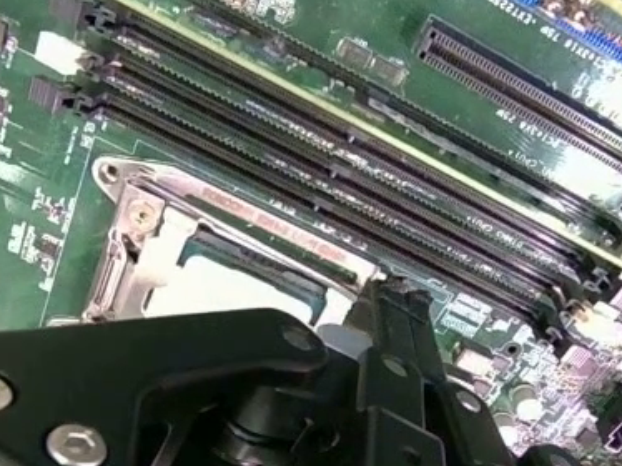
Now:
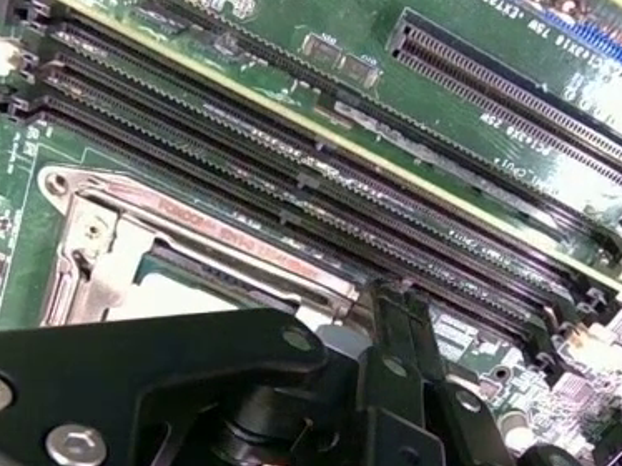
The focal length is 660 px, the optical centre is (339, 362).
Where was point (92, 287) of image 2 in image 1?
[138, 268]
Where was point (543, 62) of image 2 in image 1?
[553, 63]
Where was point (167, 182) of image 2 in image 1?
[210, 171]
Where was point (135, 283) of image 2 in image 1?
[179, 265]
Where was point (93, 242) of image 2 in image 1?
[142, 226]
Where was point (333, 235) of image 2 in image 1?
[361, 220]
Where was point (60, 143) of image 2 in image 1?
[114, 137]
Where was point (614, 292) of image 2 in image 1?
[618, 269]
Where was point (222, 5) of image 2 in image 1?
[265, 12]
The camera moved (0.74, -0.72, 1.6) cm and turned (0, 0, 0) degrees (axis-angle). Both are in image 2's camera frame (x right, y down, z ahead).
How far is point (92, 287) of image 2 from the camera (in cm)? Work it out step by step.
In image 1: (138, 268)
Lens distortion: small
With the camera's turn undone = (138, 268) rotated by (0, 0, 0) degrees = (138, 268)
Parallax in x = 138 - 92 = 46 px
Pixels from centre = 138 - 339 = -201 px
Depth = (focal length * move right - pixels from centre * move ahead) / parallax = (660 * 0.74 - (-201) * 1.6) / 46 = (488.4 - (-321.6)) / 46 = 810 / 46 = 17.6 cm
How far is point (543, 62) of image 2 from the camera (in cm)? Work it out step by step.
In image 1: (553, 63)
Lens distortion: small
With the camera's turn undone = (553, 63) rotated by (0, 0, 0) degrees = (553, 63)
Parallax in x = 553 - 543 = 10 px
Pixels from centre = 553 - 339 = 214 px
Depth = (focal length * move right - pixels from centre * move ahead) / parallax = (660 * 0.74 - 214 * 1.6) / 10 = (488.4 - 342.4) / 10 = 146 / 10 = 14.6 cm
